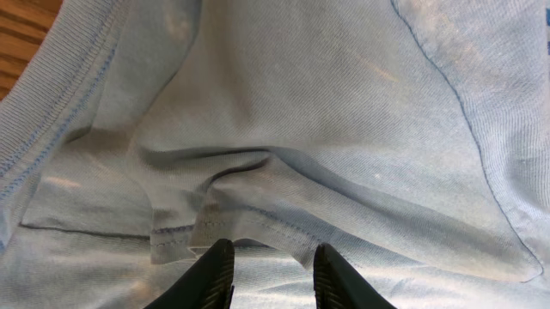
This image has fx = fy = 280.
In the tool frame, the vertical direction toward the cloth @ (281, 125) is up.
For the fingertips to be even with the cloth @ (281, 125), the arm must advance 29 mm.
